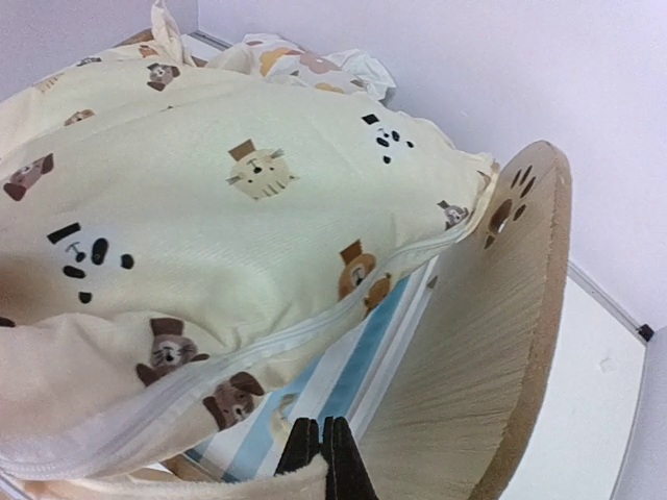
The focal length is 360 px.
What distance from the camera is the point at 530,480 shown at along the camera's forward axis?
1.049 feet

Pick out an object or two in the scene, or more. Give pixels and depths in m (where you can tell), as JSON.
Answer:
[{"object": "cream animal-print quilt", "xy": [208, 208]}, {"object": "crumpled leaf-print pillow", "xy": [314, 65], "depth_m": 0.501}]

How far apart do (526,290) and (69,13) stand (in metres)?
0.755

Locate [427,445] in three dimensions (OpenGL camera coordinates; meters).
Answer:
(0.050, -0.096, -0.154)

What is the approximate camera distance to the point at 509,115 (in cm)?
44.1

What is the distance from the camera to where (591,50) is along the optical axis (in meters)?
0.305

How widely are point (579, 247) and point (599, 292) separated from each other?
0.310ft

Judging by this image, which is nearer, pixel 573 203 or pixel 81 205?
pixel 81 205

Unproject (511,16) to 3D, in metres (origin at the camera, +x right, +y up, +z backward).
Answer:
(0.233, 0.296, -0.344)

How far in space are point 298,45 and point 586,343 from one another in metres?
0.692

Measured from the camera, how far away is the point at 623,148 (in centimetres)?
35.1

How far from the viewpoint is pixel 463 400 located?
151 millimetres

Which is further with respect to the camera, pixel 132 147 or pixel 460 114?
pixel 460 114

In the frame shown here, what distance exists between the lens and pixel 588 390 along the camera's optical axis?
389mm

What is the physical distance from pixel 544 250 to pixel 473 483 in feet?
0.367

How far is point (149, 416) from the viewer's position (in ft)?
0.257

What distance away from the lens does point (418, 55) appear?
0.466 metres
